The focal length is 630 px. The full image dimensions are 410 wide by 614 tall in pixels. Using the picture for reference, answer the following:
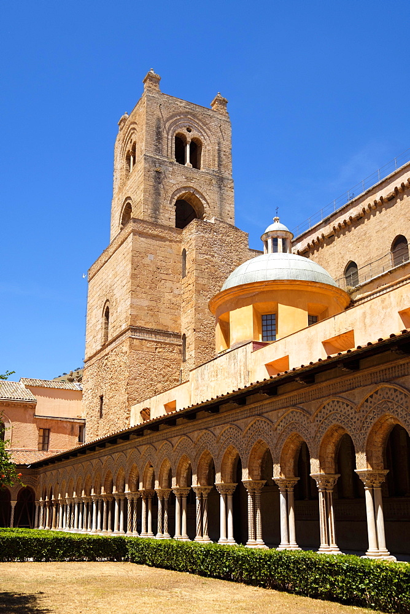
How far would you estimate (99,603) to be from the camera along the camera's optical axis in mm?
11055

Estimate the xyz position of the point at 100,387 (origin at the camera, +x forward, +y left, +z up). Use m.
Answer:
(32.97, 5.40, -4.16)

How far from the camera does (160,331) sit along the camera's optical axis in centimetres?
3052

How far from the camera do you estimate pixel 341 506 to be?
1672 centimetres

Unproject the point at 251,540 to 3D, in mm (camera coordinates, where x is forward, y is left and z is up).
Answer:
(14656, -1070, -5391)

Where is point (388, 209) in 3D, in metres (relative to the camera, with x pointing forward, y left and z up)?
(25.45, -7.37, 3.92)

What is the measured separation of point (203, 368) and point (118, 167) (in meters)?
20.1

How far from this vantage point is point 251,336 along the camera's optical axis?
70.9 feet

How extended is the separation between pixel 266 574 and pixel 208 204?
996 inches

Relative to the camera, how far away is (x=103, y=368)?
108 ft

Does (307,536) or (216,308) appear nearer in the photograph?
(307,536)

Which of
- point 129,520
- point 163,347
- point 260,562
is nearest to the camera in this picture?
point 260,562

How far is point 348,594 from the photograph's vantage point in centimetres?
1044

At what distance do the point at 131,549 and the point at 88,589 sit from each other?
605 cm

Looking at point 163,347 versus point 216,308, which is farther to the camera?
point 163,347

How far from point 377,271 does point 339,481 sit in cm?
1068

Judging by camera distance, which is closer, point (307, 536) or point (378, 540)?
point (378, 540)

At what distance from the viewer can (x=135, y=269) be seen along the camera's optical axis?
30.8m

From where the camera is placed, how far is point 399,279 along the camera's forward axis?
2020cm

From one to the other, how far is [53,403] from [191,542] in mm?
26557

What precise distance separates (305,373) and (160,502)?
32.3 ft

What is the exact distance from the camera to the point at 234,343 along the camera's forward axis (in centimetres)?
2180

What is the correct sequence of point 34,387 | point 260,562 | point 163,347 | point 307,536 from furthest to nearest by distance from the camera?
1. point 34,387
2. point 163,347
3. point 307,536
4. point 260,562
